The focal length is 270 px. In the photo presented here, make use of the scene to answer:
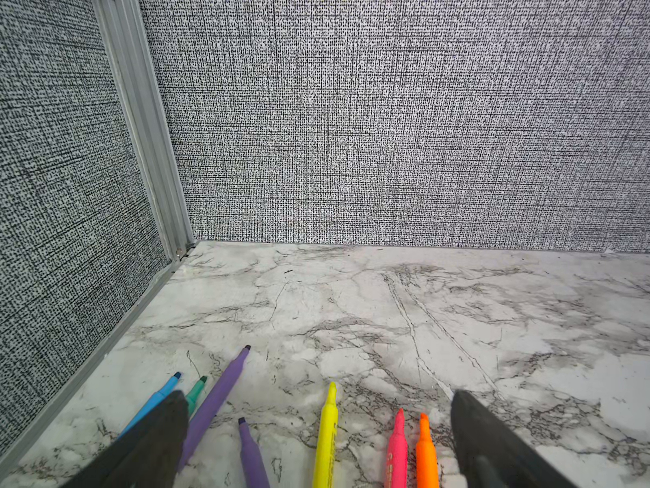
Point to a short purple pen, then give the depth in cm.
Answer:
(251, 452), 21.2 cm

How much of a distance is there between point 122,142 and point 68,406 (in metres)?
0.345

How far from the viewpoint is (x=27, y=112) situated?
28.6 centimetres

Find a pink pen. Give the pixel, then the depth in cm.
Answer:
(397, 447), 21.6 cm

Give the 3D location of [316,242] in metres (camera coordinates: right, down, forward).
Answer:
(-0.017, -0.001, 0.540)

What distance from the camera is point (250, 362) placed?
0.286m

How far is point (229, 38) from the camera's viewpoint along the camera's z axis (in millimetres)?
414

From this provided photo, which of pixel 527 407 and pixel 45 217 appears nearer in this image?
pixel 527 407

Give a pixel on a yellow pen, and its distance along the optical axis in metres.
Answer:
(327,434), 0.220 metres

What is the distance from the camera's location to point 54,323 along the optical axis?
306 millimetres

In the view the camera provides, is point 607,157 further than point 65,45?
Yes

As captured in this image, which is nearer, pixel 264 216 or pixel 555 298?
pixel 555 298

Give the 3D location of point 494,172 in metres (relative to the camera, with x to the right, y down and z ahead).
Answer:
(0.300, -0.118, 0.496)

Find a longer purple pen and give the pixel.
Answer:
(217, 396)

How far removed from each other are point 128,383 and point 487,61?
0.611 m

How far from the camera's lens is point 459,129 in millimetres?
468

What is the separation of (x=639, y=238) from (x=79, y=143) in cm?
94.0

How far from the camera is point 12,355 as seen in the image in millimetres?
264

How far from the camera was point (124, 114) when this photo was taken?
41.7 cm

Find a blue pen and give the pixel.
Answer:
(165, 391)

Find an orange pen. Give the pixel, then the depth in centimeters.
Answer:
[426,452], 21.4 centimeters

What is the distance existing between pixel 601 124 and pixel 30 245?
81.2 cm

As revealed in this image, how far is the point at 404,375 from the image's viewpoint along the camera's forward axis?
0.282 meters
